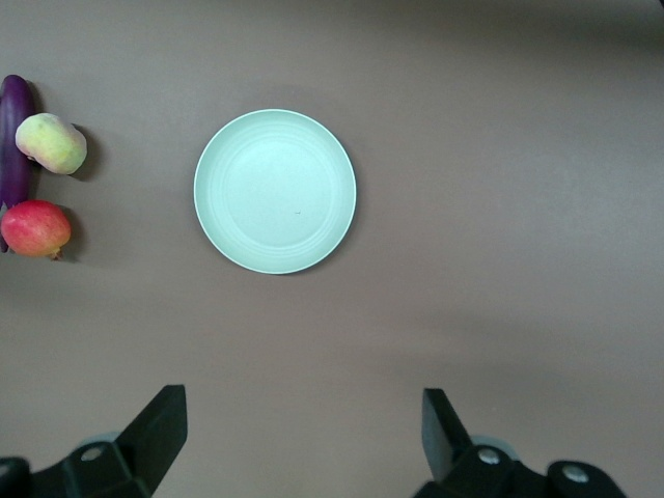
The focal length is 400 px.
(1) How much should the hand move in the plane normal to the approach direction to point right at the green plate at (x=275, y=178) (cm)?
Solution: Move the gripper 7.0 cm to the left and 11.4 cm up.
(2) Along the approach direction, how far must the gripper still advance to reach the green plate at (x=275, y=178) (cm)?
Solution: Estimated 42.7 cm.
